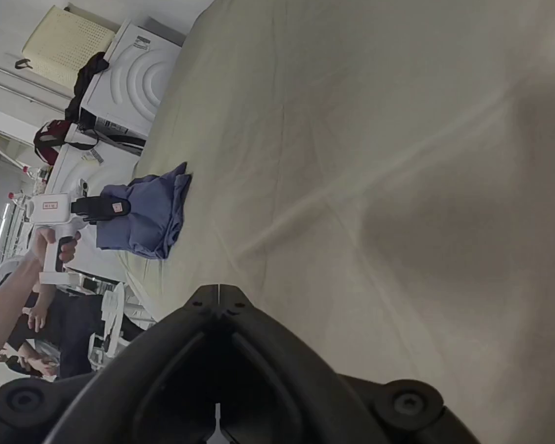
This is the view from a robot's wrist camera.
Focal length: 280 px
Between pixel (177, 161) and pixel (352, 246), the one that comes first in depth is pixel (352, 246).
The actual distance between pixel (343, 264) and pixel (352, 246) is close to 1.4 centimetres.
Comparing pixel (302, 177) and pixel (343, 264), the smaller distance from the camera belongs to pixel (343, 264).
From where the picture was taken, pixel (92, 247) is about 95.9 centimetres away.
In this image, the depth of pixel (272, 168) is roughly 27.8 centimetres.
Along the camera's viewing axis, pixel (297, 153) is 25.3 centimetres out.
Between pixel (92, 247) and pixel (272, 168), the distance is 101.5 centimetres.
